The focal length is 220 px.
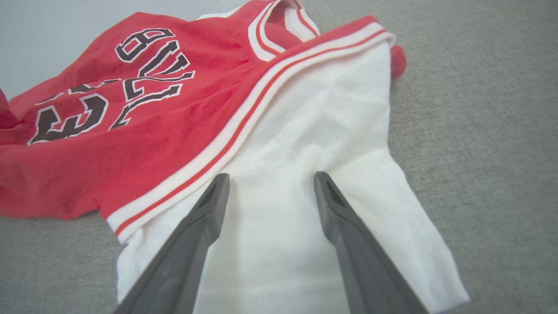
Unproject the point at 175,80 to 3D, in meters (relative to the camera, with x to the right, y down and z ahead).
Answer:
(-0.087, -0.077, 0.173)

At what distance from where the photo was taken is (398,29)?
0.163 m

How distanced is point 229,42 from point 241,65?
0.036 m

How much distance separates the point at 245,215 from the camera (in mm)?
107

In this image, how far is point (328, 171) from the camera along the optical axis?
11.1 cm

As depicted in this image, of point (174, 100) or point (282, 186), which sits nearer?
point (282, 186)

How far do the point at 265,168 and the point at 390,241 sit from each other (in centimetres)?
6.8

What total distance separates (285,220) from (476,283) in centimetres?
7.8

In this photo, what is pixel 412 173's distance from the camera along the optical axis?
10.0cm

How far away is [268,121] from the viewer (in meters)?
0.117

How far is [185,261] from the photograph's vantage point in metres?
0.067

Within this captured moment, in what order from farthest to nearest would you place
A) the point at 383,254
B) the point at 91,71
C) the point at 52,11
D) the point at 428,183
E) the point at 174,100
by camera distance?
the point at 52,11, the point at 91,71, the point at 174,100, the point at 428,183, the point at 383,254

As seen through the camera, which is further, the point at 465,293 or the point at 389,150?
the point at 389,150

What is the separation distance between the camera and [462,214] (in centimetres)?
8.8

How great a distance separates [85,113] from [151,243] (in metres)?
0.161

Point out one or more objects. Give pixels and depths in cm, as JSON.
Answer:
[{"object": "garment", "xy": [279, 152], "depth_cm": 11.6}]

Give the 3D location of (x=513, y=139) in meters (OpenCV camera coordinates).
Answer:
(0.112, -0.016, 0.098)

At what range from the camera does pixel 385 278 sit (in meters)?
0.060
